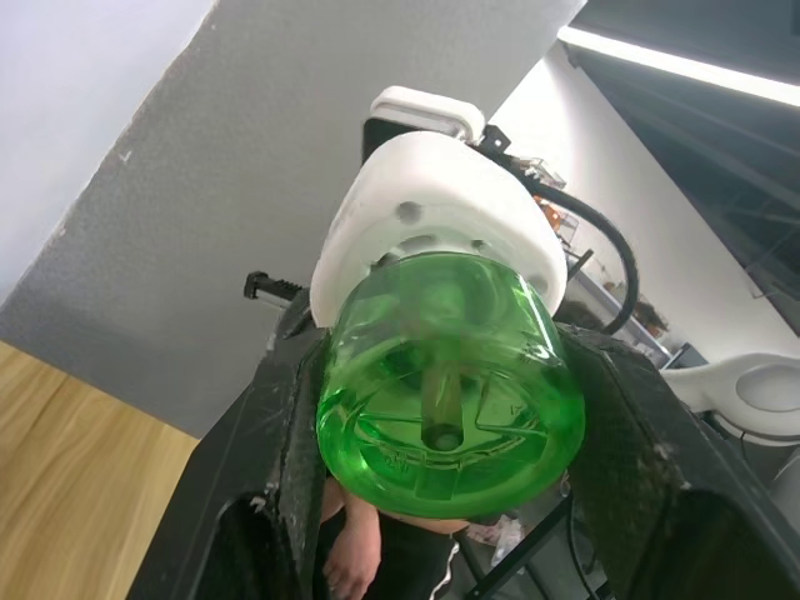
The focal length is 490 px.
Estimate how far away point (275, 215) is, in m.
0.681
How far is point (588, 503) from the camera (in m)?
0.081
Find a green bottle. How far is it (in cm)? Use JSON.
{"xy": [451, 413], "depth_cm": 7.9}
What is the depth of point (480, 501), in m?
0.086
